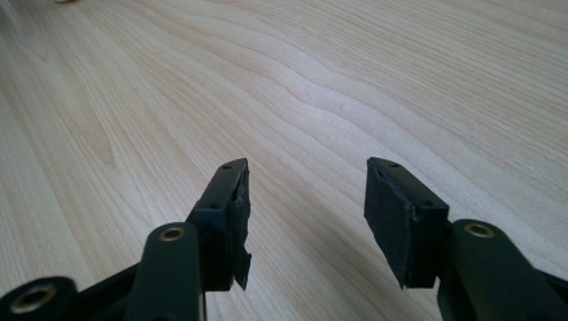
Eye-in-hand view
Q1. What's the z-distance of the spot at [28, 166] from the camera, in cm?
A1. The depth is 19.5 cm.

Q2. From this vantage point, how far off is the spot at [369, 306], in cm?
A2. It's roughly 11.9 cm from the lens.

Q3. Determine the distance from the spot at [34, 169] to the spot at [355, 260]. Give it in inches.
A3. It comes to 8.3 in.

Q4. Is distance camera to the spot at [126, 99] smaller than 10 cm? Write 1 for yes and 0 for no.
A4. 0

